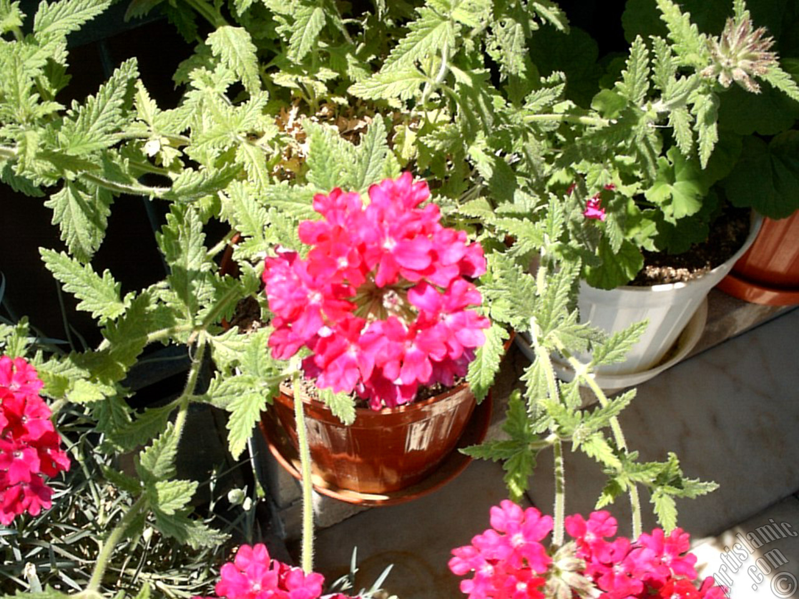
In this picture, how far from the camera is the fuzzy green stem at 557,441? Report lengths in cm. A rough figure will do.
57 cm
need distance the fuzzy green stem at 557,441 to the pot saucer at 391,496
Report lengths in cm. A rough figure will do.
20 cm
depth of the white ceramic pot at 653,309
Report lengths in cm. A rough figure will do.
75 cm
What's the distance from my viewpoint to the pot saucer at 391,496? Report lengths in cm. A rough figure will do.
75 cm
